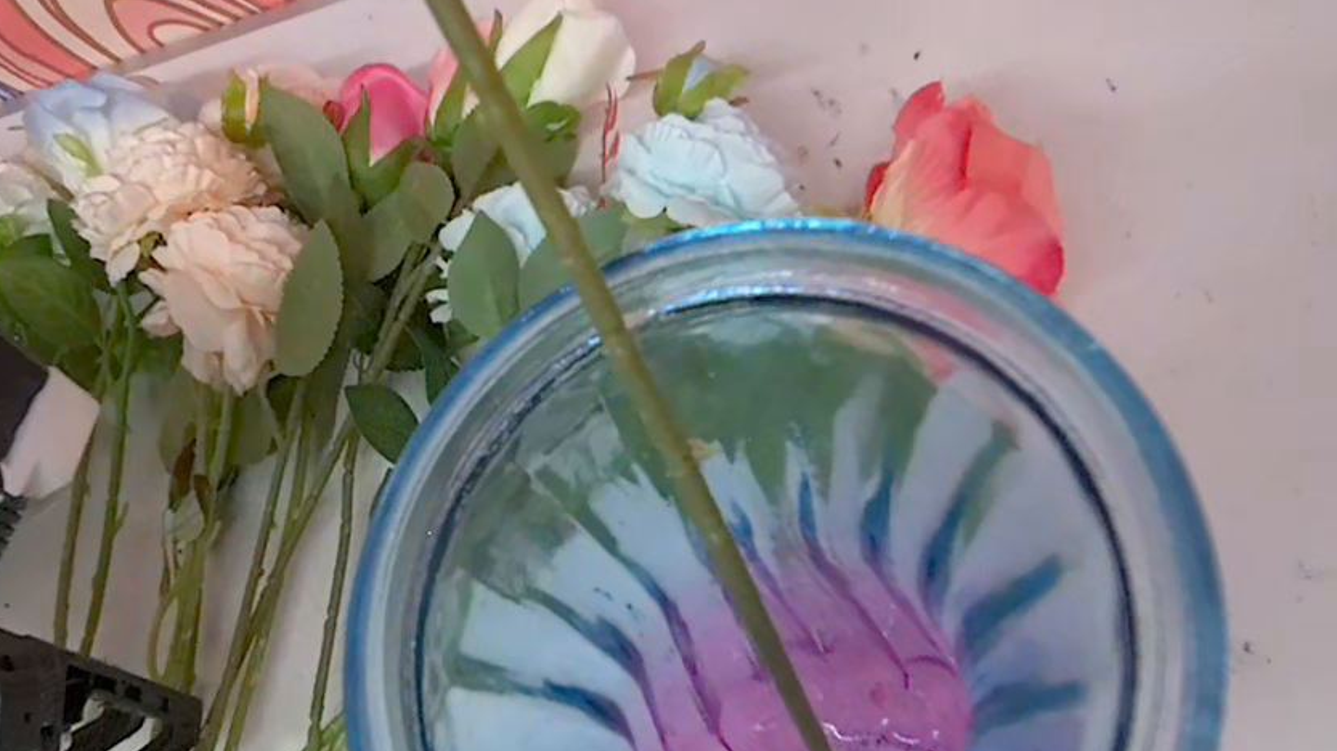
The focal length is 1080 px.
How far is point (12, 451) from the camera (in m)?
0.287
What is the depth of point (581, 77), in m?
0.424
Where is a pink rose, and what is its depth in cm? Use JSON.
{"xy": [959, 185], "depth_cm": 33.1}
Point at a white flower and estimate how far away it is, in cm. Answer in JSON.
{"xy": [220, 265], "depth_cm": 41.8}
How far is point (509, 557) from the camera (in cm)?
15.7
